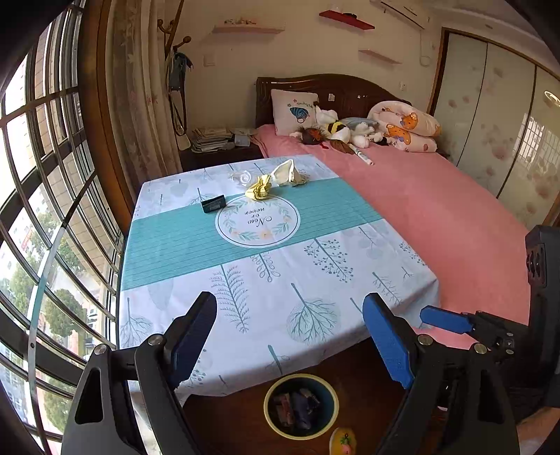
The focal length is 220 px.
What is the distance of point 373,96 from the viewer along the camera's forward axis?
1672 mm

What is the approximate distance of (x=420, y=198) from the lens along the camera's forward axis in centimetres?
96.4

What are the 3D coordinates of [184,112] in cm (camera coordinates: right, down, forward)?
(-66.4, -80.3, 105.8)

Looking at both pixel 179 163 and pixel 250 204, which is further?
pixel 179 163

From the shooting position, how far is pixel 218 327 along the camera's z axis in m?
0.316

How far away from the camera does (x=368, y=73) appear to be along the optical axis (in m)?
1.566

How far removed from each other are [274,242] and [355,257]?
17.9 cm

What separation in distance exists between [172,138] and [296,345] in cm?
123.7

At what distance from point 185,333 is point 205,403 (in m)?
0.945

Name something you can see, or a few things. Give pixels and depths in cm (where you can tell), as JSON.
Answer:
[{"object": "crumpled yellow paper", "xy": [259, 188], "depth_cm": 54.9}, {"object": "tablecloth", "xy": [245, 287], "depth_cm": 37.8}, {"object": "small black box", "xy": [214, 204], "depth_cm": 50.9}, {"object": "pink bed", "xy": [438, 210], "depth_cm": 90.5}, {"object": "barred window", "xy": [42, 210]}, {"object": "cream paper wad", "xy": [287, 172], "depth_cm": 61.2}]

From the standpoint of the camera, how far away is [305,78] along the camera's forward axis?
139.9 cm

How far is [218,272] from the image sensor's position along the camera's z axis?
1.297ft

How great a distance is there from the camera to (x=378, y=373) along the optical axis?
0.817 metres

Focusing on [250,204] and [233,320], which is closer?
[233,320]

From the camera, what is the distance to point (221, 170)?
68.5cm

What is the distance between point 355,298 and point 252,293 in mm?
188

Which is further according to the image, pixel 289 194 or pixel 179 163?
pixel 179 163

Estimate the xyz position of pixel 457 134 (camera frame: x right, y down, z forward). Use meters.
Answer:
(2.193, -1.365, 1.899)
